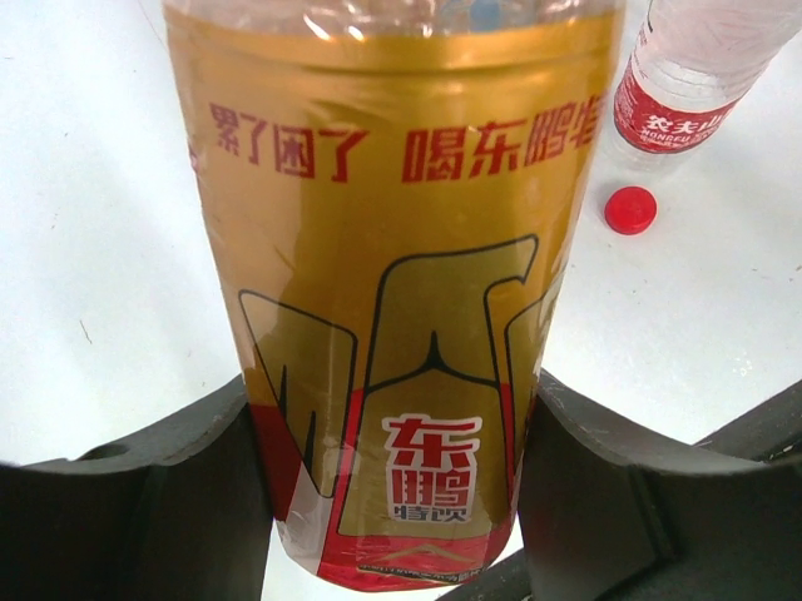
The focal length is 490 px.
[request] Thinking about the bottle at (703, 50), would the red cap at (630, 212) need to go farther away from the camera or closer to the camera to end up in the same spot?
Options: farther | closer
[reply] closer
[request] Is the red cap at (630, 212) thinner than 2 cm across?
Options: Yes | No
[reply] No
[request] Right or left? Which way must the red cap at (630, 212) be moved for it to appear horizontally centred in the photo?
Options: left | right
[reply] left
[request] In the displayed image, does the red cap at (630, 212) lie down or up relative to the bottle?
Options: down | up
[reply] down
